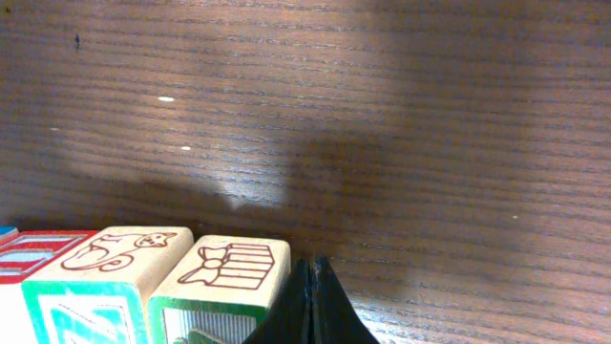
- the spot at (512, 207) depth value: 9.3 centimetres
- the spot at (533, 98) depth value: 9.0 centimetres
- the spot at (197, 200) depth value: 10.5 centimetres
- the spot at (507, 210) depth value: 9.3 centimetres
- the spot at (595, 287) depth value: 9.1 centimetres
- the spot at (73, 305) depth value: 7.8 centimetres
